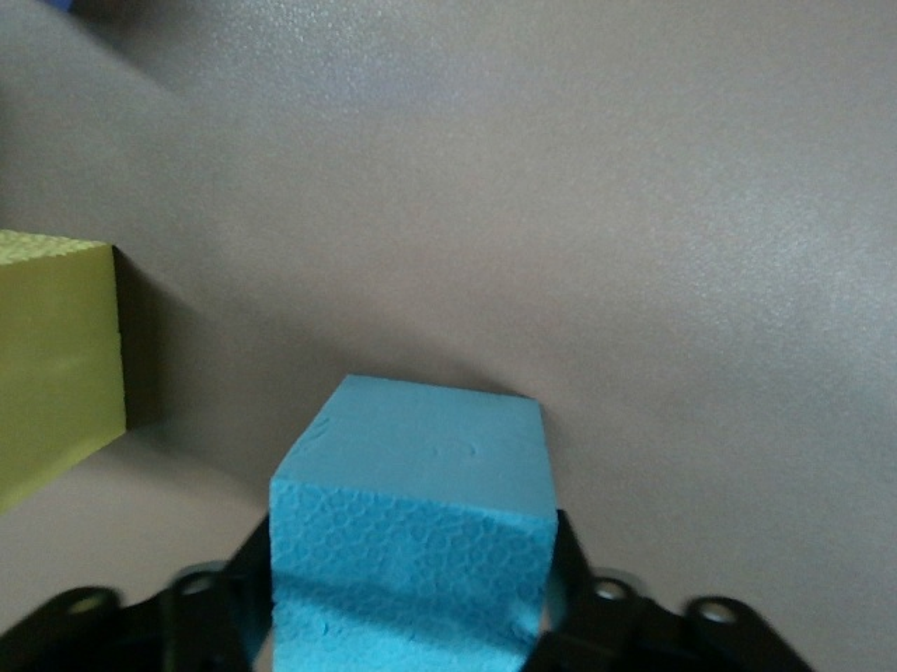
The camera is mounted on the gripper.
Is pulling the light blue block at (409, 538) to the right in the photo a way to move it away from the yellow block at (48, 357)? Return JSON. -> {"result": "yes"}
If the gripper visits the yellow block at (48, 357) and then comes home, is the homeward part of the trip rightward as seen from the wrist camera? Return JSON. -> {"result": "yes"}
